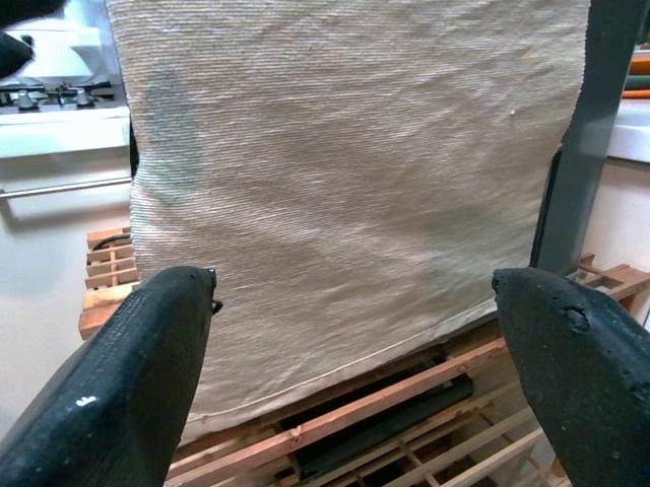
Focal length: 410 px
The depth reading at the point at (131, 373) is 6 cm.
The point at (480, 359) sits 36 cm from the camera.
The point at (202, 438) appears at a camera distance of 28 cm.
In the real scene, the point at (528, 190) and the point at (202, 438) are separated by 31 cm, point to point.
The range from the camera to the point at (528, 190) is 33 cm.
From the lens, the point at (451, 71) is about 25 cm away.
